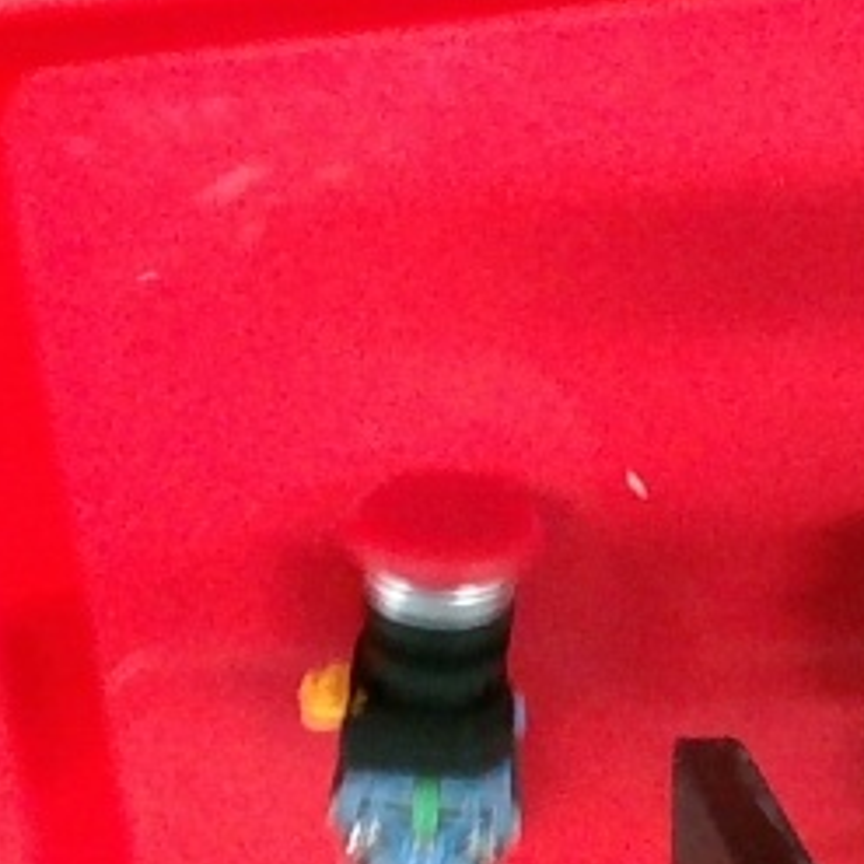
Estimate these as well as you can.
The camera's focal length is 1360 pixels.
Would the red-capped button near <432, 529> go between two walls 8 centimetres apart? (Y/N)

Y

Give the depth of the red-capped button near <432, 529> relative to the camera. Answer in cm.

I'd say 26.0 centimetres.

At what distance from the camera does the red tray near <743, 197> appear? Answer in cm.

The camera is 25.3 centimetres from the red tray near <743, 197>.

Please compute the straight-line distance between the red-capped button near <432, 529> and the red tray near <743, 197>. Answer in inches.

Straight line: 3.4 inches.

